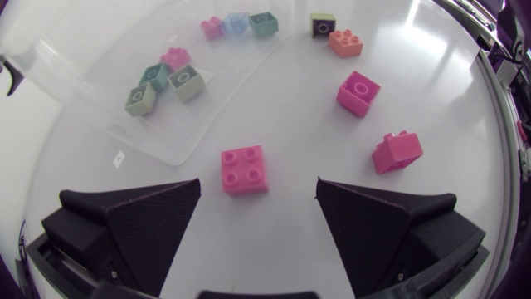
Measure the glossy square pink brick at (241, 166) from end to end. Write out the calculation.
Physical span ≈ 3.3 cm
Opposite edges: (239, 148), (246, 192)
Span in the image = √((246 − 239)² + (192 − 148)²) = 45 px
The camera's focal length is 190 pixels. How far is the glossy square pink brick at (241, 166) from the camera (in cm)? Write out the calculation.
Distance = focal length × physical span / span in the image = 190 × 3.3 / 45 = 13.9 cm
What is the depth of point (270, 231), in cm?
12.5
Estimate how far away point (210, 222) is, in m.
0.134
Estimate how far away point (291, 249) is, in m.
0.116
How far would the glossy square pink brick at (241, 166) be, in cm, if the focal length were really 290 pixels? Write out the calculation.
Distance = focal length × physical span / span in the image = 290 × 3.3 / 45 = 21.3 cm
